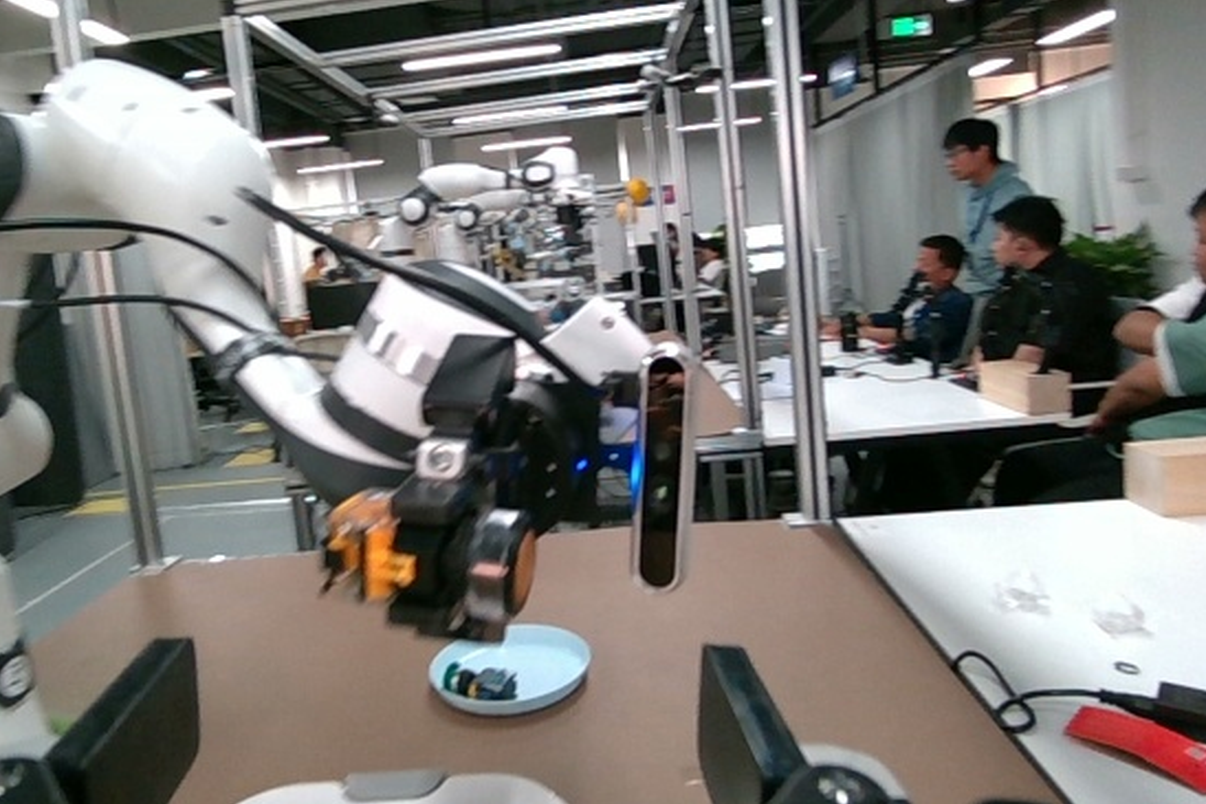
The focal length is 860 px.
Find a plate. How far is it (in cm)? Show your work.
Location: (549, 661)
Endpoints: (430, 670), (586, 670)
Span in the image = 586 - 430 = 156 px
Physical span ≈ 18.2 cm
Distance from the camera = focal length * physical span / span in the image = 860 * 18.2 / 156 = 100.3 cm
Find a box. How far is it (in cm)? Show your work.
Location: (1165, 470)
Endpoints: (1168, 439), (1168, 516)
Span in the image = 516 - 439 = 77 px
Physical span ≈ 11.4 cm
Distance from the camera = focal length * physical span / span in the image = 860 * 11.4 / 77 = 127.3 cm
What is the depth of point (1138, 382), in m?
2.008
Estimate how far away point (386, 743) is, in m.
0.868
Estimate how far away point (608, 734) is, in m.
0.842
